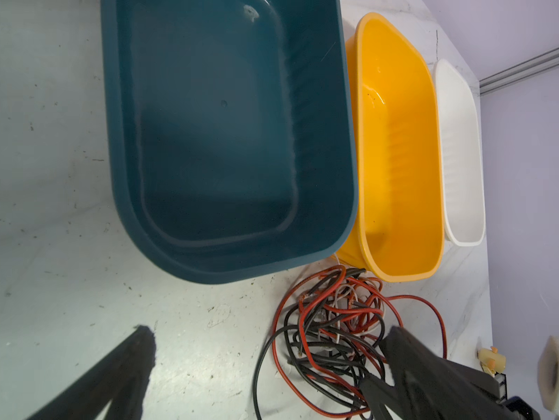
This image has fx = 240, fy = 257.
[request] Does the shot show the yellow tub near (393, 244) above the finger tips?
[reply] Yes.
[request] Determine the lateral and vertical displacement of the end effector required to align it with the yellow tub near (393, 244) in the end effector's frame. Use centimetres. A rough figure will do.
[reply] 16 centimeters right, 9 centimeters down.
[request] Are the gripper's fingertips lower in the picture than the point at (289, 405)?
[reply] No.
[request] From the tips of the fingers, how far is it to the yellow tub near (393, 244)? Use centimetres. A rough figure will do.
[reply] 27 centimeters.
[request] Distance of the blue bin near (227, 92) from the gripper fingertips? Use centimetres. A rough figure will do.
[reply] 18 centimeters.
